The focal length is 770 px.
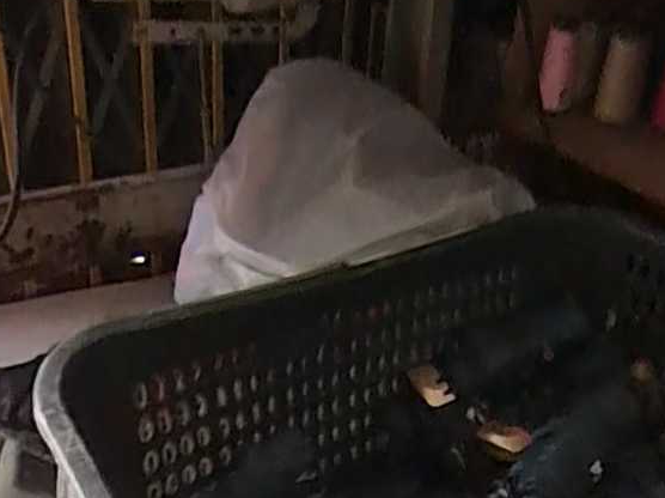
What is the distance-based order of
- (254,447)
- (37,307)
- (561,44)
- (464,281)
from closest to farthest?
(254,447) < (464,281) < (561,44) < (37,307)

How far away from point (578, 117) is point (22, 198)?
26.44 inches

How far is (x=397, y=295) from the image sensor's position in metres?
0.68

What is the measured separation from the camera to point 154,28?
2.749 ft

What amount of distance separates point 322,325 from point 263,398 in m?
0.08

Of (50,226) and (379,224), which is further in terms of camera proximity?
(50,226)

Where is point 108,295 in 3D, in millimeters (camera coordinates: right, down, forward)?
(-339, 70, 1163)

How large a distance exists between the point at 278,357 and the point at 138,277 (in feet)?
1.99

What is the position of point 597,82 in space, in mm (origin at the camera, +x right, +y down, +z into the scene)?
(321, -202, 925)

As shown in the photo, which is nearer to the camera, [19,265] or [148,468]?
[148,468]

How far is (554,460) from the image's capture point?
1.939 feet

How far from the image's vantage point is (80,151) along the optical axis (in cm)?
102.7

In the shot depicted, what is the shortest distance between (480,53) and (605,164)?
0.719 ft

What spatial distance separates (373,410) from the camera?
68.4cm

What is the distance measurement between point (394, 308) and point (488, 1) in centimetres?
48.9

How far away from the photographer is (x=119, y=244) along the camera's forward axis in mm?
966

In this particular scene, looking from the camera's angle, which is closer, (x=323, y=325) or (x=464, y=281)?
(x=323, y=325)

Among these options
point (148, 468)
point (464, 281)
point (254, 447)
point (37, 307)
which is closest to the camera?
point (148, 468)

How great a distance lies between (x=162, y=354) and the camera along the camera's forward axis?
55.1 centimetres

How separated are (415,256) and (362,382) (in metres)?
0.12

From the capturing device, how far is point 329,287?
62.8 centimetres

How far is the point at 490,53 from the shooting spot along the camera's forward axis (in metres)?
1.02

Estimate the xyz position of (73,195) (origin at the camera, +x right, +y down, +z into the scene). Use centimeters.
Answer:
(-29.3, -6.0, 87.0)
